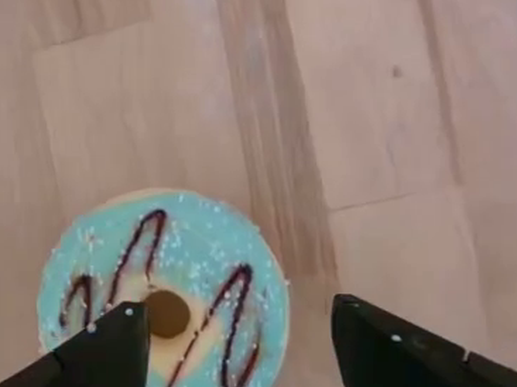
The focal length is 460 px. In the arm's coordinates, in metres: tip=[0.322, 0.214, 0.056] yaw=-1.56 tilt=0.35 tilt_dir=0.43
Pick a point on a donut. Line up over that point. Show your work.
Donut: pixel (163, 250)
Spot straight below the gripper: (248, 291)
Error right in the picture ≈ -0.026 m
Error up in the picture ≈ 0.012 m
Picture right, in the arm's axes = (cos(yaw), sin(yaw)) = (cos(-1.56), sin(-1.56)) = (0.011, -1.000)
Picture up, in the arm's axes = (-sin(yaw), cos(yaw)) = (1.000, 0.011)
Move = error right · picture right + error up · picture up = -0.026 · (0.011, -1.000) + 0.012 · (1.000, 0.011) = (0.012, 0.026) m
New position = tip + move = (0.322, 0.214) + (0.012, 0.026) = (0.334, 0.240) m
Distance to move = √(0.012² + 0.026²) = 0.029 m
Lined up already (within 0.02 m)? 0.029 ≥ 0.02, so no
